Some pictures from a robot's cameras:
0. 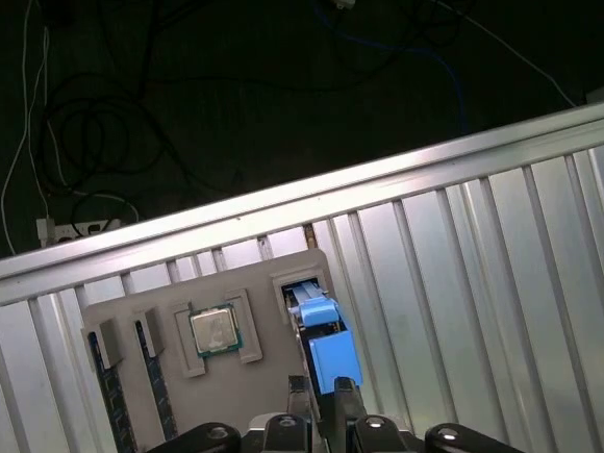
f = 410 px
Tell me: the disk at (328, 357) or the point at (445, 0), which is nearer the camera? The disk at (328, 357).
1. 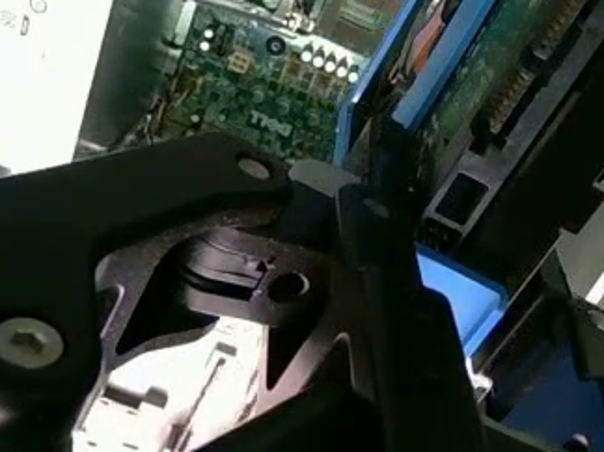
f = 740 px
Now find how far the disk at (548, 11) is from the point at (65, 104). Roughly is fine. 24 centimetres.
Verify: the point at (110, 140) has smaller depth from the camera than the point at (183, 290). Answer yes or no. No.
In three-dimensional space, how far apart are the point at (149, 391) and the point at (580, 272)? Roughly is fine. 37 centimetres.
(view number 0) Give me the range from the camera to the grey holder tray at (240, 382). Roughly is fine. 34 centimetres.
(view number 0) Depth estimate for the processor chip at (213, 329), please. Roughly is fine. 33 centimetres.
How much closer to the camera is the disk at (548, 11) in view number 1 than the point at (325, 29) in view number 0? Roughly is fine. 108 centimetres.
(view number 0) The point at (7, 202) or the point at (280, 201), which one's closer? The point at (280, 201).
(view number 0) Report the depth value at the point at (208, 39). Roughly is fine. 118 centimetres.
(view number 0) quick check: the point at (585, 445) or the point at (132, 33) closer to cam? The point at (585, 445).
